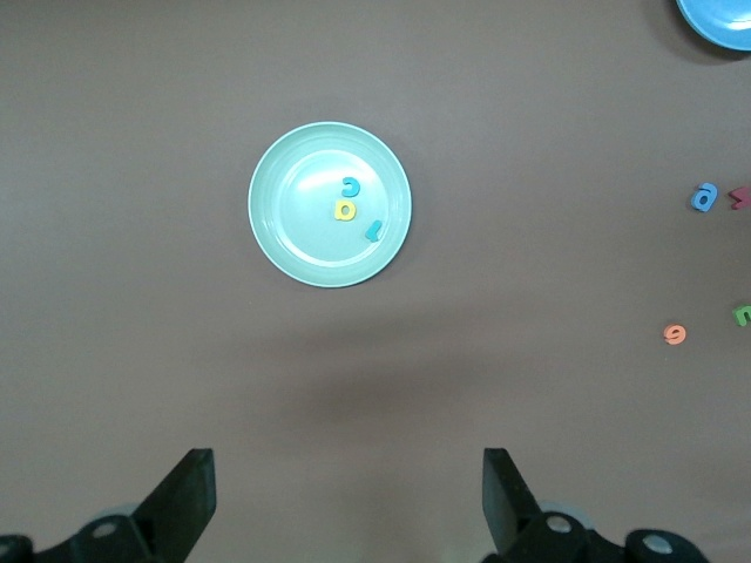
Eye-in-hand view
the green plate measured width: 19.8 cm
